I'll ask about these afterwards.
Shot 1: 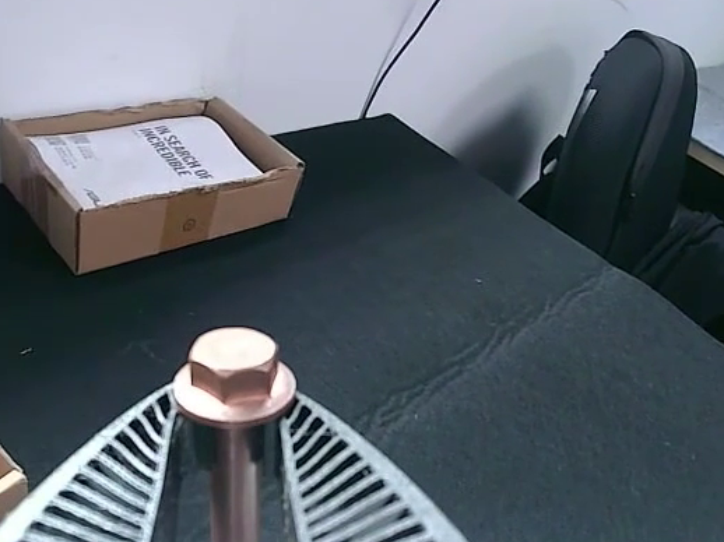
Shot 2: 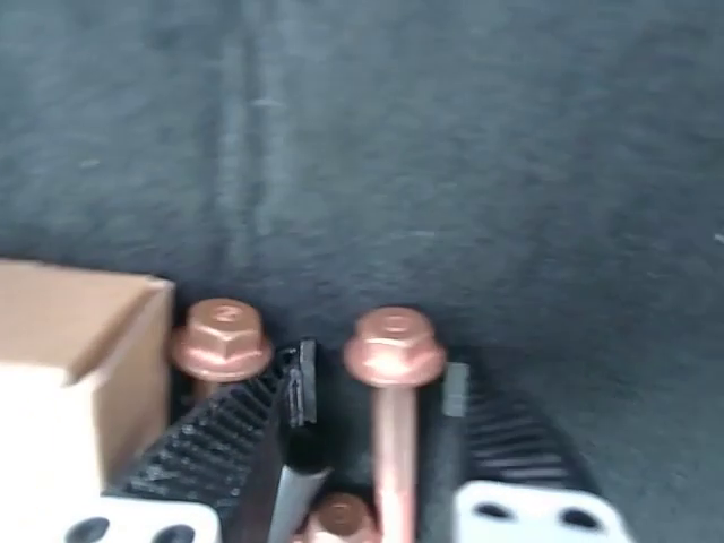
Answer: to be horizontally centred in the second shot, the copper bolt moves right.
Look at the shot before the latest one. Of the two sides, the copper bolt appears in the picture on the left.
